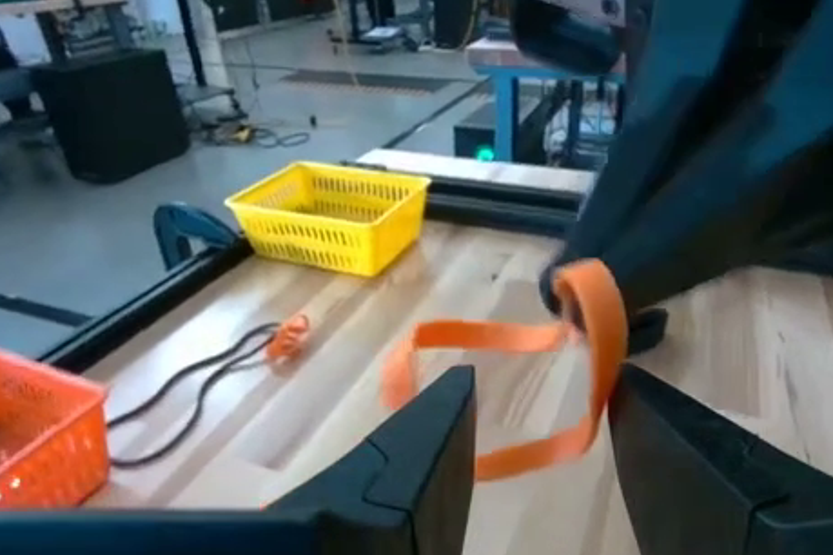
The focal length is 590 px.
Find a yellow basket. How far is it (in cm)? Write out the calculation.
Position in the image: (352, 238)
Endpoints: (225, 204), (419, 229)
Span in pixels = √((419 - 225)² + (229 - 204)²) = 196 px
True span ≈ 16.9 cm
Depth = focal length × true span / span in pixels = 590 × 16.9 / 196 = 50.9 cm
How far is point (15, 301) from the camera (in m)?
2.090
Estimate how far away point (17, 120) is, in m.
3.424
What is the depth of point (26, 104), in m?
3.649
